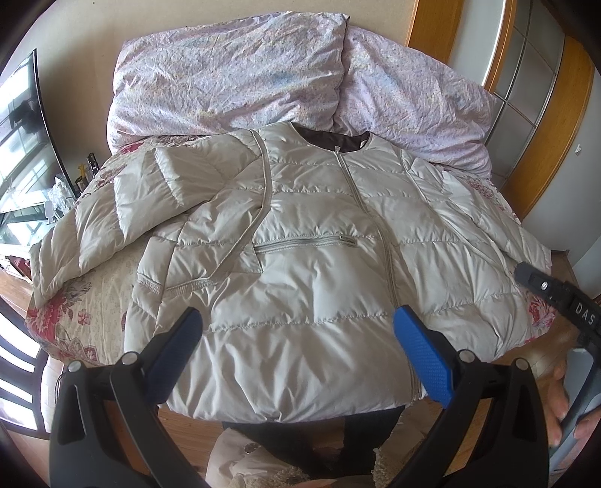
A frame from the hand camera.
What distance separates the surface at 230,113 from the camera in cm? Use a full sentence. The depth of the surface at 230,113 is 45.5 cm.
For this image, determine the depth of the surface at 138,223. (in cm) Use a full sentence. The surface at 138,223 sits 25.7 cm from the camera.
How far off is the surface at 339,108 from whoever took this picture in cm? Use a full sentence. From the viewpoint of this photo, the surface at 339,108 is 50.5 cm away.
